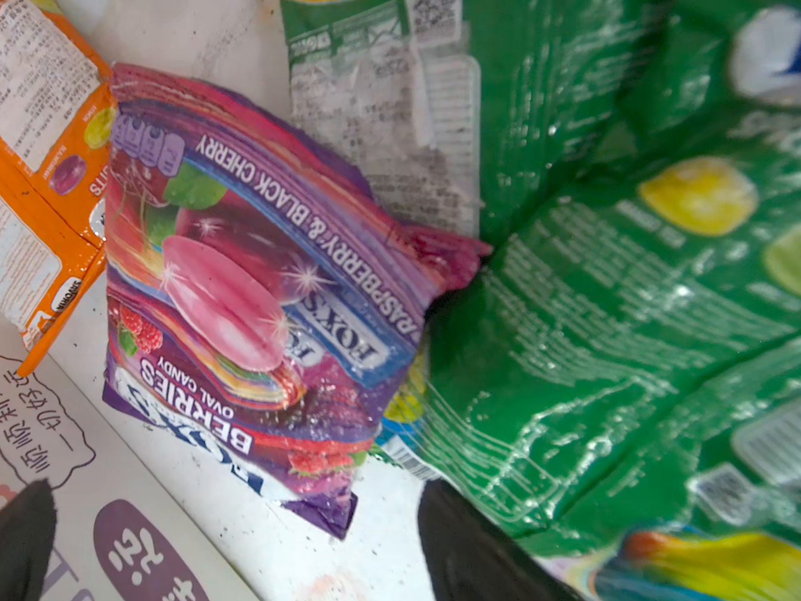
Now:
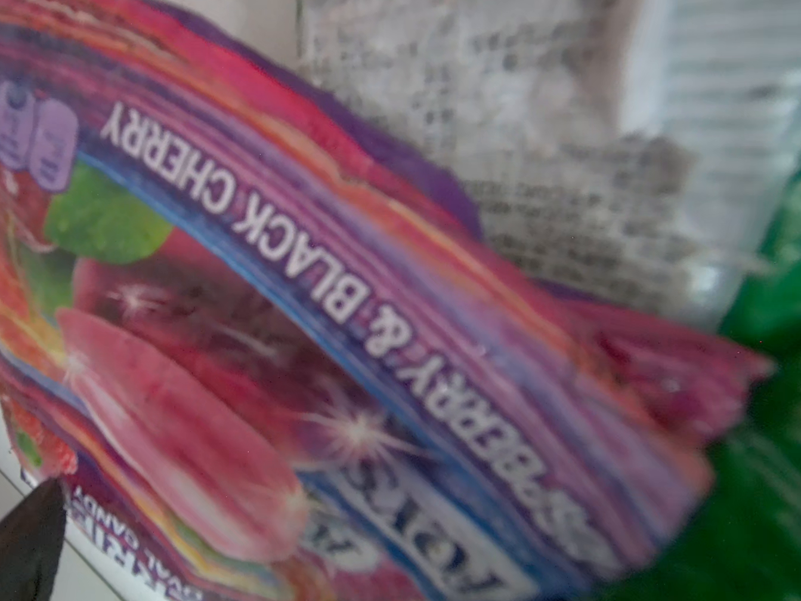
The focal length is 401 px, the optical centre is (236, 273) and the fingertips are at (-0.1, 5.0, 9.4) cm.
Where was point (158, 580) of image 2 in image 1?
[206, 410]
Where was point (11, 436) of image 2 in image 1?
[112, 340]
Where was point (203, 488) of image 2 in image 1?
[237, 327]
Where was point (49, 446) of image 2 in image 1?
[145, 333]
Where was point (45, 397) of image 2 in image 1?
[146, 300]
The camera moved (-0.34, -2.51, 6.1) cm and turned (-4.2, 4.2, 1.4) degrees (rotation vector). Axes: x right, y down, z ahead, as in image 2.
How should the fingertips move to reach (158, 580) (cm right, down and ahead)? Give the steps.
In image 1: (206, 410)
Lens distortion: small
With the camera's turn undone = (206, 410) rotated by (4.2, -4.2, -1.4) degrees = (180, 380)
Shift in y = 380 - 580 = -200 px
Pixels from centre = 380 - 273 = 107 px
Depth = (focal length * move down - pixels from centre * move ahead) / shift = (401 * (-2.51) - 107 * 6.1) / (-200) = (-1006.51 - 652.7) / (-200) = -1659.21 / (-200) = 8.3 cm
Right of the camera: about -1.6 cm
Down from the camera: about 5.9 cm
From the fingertips = (right, down, depth) - fingertips = (-1.6, 5.9, 8.3) - (-0.1, 5.0, 9.4) = (-1.5, 0.9, -1.1) cm
Would closing now pinch that exact spot? yes
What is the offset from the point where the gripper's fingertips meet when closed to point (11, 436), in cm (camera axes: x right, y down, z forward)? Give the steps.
In image 1: (112, 340)
Lens distortion: small
With the camera's turn undone = (112, 340) rotated by (4.2, -4.2, -1.4) degrees = (82, 315)
Shift in y = 315 - 436 = -121 px
Pixels from centre = 315 - 273 = 42 px
Depth = (focal length * move down - pixels from centre * move ahead) / shift = (401 * (-2.51) - 42 * 6.1) / (-121) = (-1006.51 - 256.2) / (-121) = -1262.71 / (-121) = 10.4 cm
Right of the camera: about -5.8 cm
Down from the camera: about 4.0 cm
From the fingertips = (right, down, depth) - fingertips = (-5.8, 4.0, 10.4) - (-0.1, 5.0, 9.4) = (-5.7, -1.0, 1.0) cm
Would closing now pinch that exact spot? no
